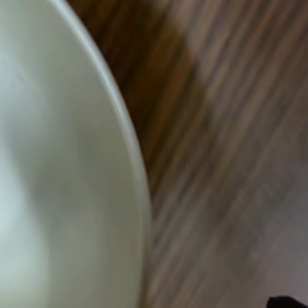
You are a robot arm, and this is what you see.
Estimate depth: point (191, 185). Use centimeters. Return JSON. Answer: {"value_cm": 17.0}
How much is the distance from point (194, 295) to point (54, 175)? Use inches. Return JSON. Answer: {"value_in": 2.8}
